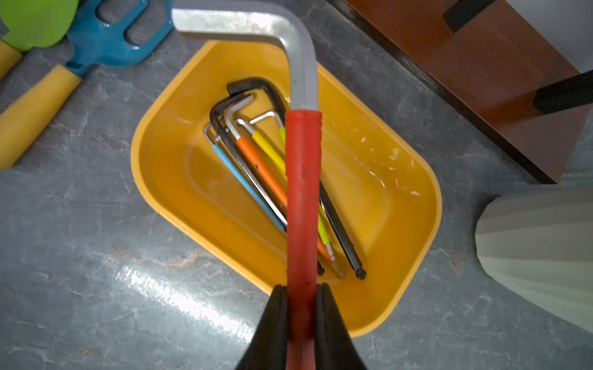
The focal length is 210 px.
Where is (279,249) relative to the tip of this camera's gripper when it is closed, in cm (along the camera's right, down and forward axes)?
(-2.0, 1.9, 13.1)

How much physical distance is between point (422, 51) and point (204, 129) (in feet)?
0.882

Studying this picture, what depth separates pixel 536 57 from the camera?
28.1cm

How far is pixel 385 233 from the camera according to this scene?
9.14 inches

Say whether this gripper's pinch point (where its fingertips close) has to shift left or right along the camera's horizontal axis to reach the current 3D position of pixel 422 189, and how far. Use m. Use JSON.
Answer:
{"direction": "right", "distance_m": 0.122}

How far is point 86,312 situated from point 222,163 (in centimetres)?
18.2

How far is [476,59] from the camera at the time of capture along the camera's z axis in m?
0.265

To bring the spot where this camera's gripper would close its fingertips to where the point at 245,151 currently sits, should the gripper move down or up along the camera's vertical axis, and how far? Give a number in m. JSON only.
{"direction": "up", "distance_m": 0.079}

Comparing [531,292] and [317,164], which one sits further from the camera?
[531,292]

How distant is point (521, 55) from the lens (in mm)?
277

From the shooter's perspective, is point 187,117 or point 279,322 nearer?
point 279,322

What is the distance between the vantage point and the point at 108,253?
0.201m

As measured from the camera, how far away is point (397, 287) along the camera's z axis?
0.183m

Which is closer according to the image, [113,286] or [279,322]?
[279,322]

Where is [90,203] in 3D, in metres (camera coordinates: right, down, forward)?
(-0.200, 0.020, 0.201)

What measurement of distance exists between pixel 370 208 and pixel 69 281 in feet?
1.018

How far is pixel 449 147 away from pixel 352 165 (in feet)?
0.458

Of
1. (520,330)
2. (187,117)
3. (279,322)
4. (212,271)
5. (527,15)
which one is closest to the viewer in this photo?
(279,322)

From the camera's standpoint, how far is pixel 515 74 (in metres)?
0.274

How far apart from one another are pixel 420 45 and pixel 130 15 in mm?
322

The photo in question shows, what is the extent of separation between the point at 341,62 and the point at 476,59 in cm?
17.7

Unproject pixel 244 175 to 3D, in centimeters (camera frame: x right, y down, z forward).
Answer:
(-5.6, -0.6, 22.1)

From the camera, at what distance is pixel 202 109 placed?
20.6 centimetres

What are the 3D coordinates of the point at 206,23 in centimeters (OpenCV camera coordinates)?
(-2.9, -4.6, 6.5)

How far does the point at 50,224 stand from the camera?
0.195m

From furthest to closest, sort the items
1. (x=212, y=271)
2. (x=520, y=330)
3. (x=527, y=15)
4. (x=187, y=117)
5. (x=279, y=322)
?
(x=520, y=330)
(x=527, y=15)
(x=212, y=271)
(x=187, y=117)
(x=279, y=322)

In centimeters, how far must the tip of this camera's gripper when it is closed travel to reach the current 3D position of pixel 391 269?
14.2
